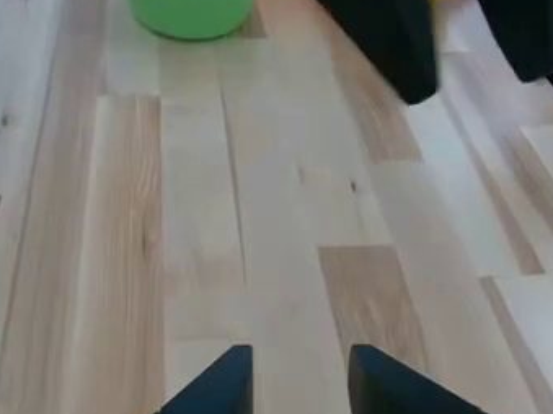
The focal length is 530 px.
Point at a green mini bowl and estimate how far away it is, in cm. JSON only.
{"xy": [185, 8], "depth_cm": 39.8}
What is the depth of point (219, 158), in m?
0.34
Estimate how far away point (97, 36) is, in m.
0.42
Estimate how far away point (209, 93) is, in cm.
38.4
